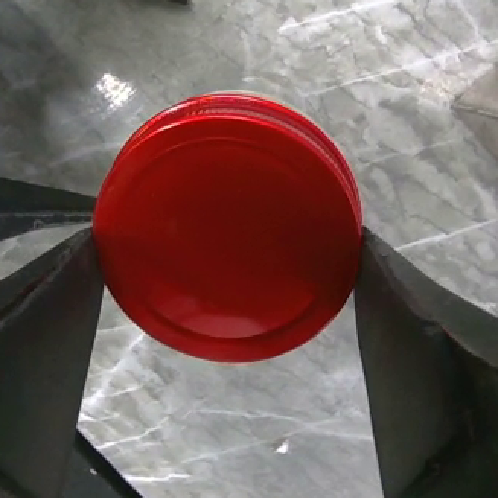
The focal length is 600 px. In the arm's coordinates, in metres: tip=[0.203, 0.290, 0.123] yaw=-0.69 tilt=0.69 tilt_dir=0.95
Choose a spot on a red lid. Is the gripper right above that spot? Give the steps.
Red lid: pixel (227, 215)
Going straight down, the gripper lands at: (225, 245)
Error right in the image ≈ 0.002 m
Error up in the image ≈ 0.010 m
Image right, in the arm's axes = (cos(yaw), sin(yaw)) = (cos(-0.69), sin(-0.69)) = (0.771, -0.637)
Image up, in the arm's axes = (-sin(yaw), cos(yaw)) = (0.637, 0.771)
Move = error right * image right + error up * image up = 0.002 * (0.771, -0.637) + 0.010 * (0.637, 0.771) = (0.008, 0.006) m
Goal = tip + move = (0.203, 0.290) + (0.008, 0.006) = (0.211, 0.296) m
Distance to move = sqrt(0.008^2 + 0.006^2) = 0.010 m
Lined up (within 0.02 m)? 0.010 < 0.02, so yes
